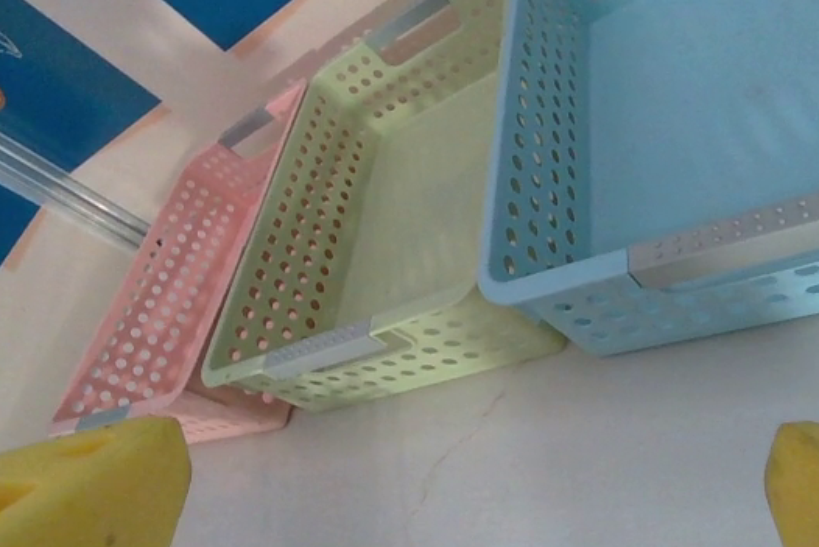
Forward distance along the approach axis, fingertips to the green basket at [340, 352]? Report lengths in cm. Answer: 16.7 cm
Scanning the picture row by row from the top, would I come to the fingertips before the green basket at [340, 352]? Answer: no
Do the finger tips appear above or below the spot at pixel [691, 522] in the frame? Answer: above
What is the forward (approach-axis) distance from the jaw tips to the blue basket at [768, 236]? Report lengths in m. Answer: 0.094 m
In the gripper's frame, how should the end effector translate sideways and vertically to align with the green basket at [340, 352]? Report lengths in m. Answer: 0.065 m left; 0.113 m down
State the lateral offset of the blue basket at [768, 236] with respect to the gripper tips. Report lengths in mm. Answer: 87 mm right
